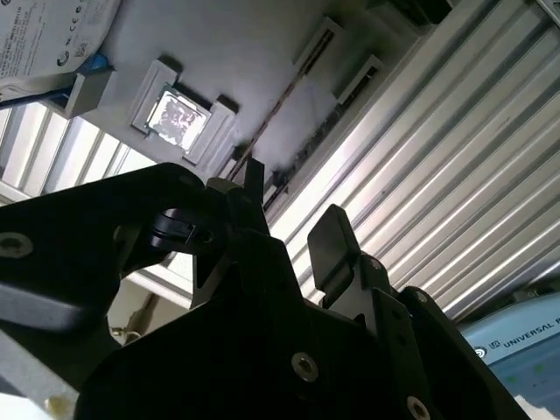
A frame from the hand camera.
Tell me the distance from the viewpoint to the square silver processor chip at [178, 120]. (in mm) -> 247mm
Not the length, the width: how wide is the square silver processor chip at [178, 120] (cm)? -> 3.6cm
